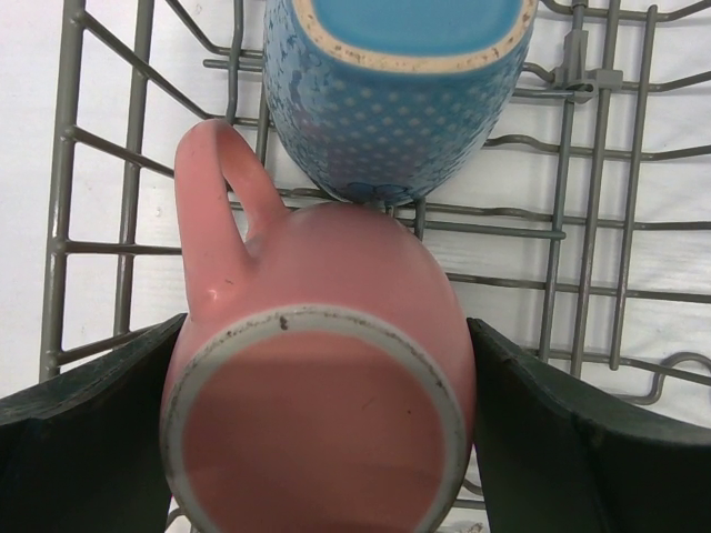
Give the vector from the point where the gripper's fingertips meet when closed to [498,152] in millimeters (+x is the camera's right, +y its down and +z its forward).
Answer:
(68, -67, 57)

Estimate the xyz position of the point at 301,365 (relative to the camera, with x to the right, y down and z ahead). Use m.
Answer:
(-0.010, 0.018, 0.087)

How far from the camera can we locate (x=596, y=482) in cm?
6.7

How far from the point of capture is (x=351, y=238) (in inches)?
4.33

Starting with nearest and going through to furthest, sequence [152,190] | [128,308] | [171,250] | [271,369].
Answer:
[271,369], [128,308], [171,250], [152,190]

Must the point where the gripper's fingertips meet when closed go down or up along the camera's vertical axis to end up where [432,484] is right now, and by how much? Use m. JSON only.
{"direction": "down", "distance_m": 0.025}

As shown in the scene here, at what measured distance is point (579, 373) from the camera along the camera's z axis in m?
0.202

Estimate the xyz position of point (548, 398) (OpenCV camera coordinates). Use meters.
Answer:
(0.034, 0.023, 0.085)

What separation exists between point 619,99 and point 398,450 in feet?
0.607

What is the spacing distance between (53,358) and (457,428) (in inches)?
3.99

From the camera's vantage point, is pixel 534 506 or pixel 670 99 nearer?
pixel 534 506

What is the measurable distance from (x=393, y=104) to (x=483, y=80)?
0.062 feet

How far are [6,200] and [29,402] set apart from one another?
0.186 metres

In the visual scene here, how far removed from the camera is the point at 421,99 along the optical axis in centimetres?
10.0

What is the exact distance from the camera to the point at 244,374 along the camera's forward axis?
87mm

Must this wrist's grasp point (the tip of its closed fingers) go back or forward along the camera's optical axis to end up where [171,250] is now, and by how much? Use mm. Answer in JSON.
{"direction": "forward", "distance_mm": 39}

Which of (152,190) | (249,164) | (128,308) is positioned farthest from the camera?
(152,190)

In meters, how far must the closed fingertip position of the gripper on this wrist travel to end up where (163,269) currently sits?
0.105

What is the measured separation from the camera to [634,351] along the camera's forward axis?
8.08 inches

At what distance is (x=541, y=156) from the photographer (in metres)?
0.205

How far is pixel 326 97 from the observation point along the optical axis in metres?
0.108

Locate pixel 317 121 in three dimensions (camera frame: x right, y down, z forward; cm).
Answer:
(-1.0, -3.6, 12.1)

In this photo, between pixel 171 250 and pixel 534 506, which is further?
pixel 171 250

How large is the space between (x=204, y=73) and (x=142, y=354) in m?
0.149

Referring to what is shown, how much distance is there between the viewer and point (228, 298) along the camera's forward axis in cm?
9.3

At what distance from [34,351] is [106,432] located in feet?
0.550

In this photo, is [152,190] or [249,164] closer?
[249,164]
